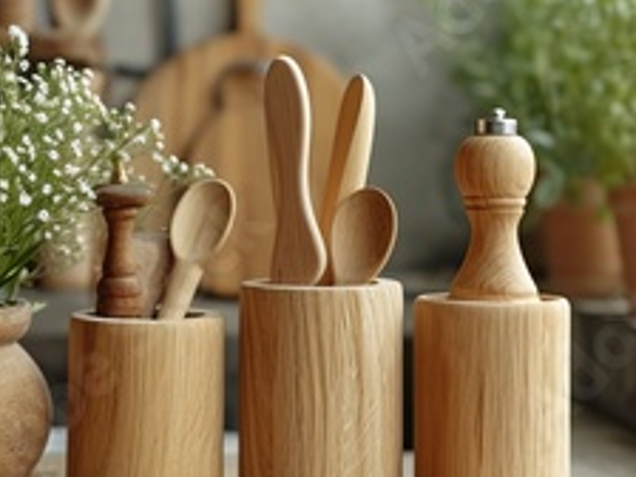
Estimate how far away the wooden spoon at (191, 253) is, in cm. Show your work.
Edges: (225, 181), (157, 318)
True span across the line of sight: about 10.5 cm
Span in the image = sqrt((225 - 157)^2 + (318 - 181)^2) = 153 px
Focal length: about 1490 px
Depth = focal length * true span / span in the image = 1490 * 10.5 / 153 = 102.3 cm
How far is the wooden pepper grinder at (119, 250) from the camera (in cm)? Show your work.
Edges: (117, 165), (116, 317)
True span across the line of sight: about 10.3 cm
Span in the image = sqrt((117 - 116)^2 + (317 - 165)^2) = 152 px
Depth = focal length * true span / span in the image = 1490 * 10.3 / 152 = 101.0 cm
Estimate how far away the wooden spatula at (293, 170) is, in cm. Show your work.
Edges: (291, 57), (298, 286)
True span across the line of sight: about 15.4 cm
Span in the image = sqrt((298 - 291)^2 + (286 - 57)^2) = 229 px
Depth = focal length * true span / span in the image = 1490 * 15.4 / 229 = 100.2 cm
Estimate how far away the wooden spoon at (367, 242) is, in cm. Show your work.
Edges: (363, 187), (363, 284)
True span across the line of sight: about 6.6 cm
Span in the image = 284 - 187 = 97 px
Depth = focal length * true span / span in the image = 1490 * 6.6 / 97 = 101.4 cm
